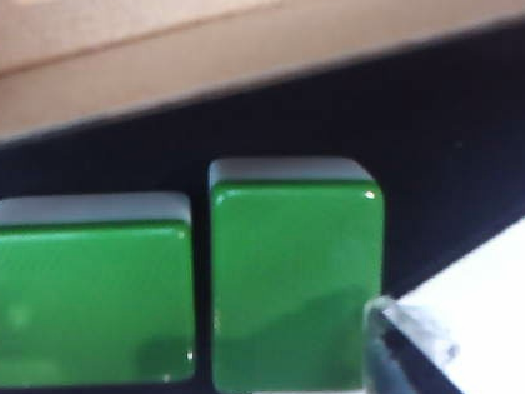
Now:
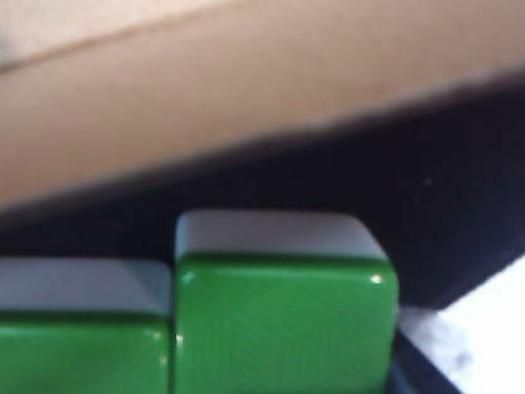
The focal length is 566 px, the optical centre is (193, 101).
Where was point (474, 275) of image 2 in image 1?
[491, 226]
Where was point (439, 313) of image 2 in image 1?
[462, 257]
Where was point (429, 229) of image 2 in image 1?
[456, 185]
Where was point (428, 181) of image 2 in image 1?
[457, 145]
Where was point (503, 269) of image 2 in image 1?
[515, 222]
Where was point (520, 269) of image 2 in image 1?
out of view
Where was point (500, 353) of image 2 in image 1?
[512, 295]
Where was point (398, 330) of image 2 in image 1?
on the gripper
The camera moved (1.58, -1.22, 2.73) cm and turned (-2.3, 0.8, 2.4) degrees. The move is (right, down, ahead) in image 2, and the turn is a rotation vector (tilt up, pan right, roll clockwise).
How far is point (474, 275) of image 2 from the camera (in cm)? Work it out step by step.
Same point in image 1: (491, 226)
Lens distortion: small
Without the rotation = (491, 226) rotated by (2.3, -0.8, -2.4) degrees = (483, 189)
Parallax in y = 189 − 275 = -86 px
Pixels from centre = 189 − 101 = 88 px
Depth = (focal length × move down − pixels from centre × move ahead) / parallax = (566 × (-1.22) − 88 × 2.73) / (-86) = (-690.52 − 240.24) / (-86) = -930.76 / (-86) = 10.8 cm
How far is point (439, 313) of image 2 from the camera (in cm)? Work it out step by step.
Same point in image 1: (462, 257)
Lens distortion: small
Without the rotation = (462, 257) rotated by (2.3, -0.8, -2.4) degrees = (456, 221)
Parallax in y = 221 − 313 = -92 px
Pixels from centre = 221 − 101 = 120 px
Depth = (focal length × move down − pixels from centre × move ahead) / parallax = (566 × (-1.22) − 120 × 2.73) / (-92) = (-690.52 − 327.6) / (-92) = -1018.12 / (-92) = 11.1 cm
